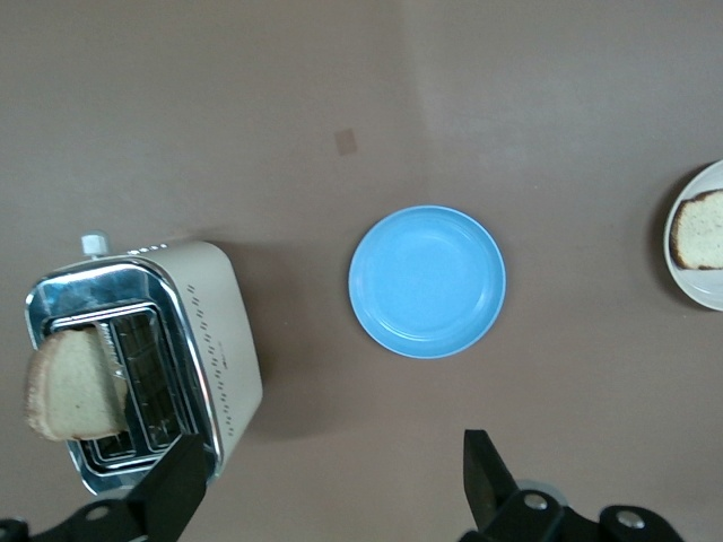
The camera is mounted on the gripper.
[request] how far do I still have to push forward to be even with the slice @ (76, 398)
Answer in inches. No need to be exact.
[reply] 9 in along the approach axis.
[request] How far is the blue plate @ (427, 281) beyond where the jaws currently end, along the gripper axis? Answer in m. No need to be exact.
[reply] 0.41 m in the pointing direction.
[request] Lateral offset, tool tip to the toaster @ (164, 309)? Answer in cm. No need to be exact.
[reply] 18 cm left, more or less.
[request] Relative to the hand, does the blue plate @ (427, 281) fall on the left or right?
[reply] Hmm, right.
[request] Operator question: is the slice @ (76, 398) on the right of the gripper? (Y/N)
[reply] N
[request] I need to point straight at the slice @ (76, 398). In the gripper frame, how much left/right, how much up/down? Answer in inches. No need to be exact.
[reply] Go 10 in left and 3 in down.
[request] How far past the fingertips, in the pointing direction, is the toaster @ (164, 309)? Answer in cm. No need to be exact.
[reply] About 24 cm.
